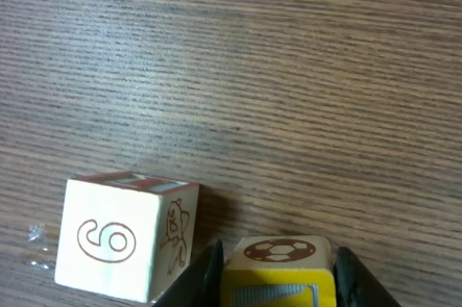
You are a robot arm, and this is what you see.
How far are the pincers' tips from the yellow cube @ x=278, y=284? Roughly 1.6 centimetres.
